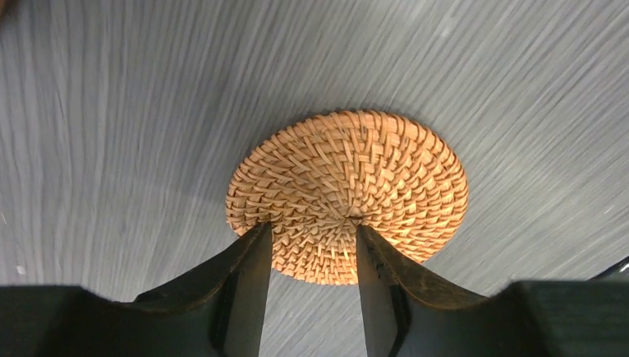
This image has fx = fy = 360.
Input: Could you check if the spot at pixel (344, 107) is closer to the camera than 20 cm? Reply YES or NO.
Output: YES
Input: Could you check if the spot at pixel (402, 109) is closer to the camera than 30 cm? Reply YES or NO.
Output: YES
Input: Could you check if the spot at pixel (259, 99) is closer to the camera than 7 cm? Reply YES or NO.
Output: NO
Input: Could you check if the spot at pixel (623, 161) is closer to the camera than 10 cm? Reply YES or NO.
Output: NO
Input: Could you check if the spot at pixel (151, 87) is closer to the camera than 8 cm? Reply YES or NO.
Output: NO
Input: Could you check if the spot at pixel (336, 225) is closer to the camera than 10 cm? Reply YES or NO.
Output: NO
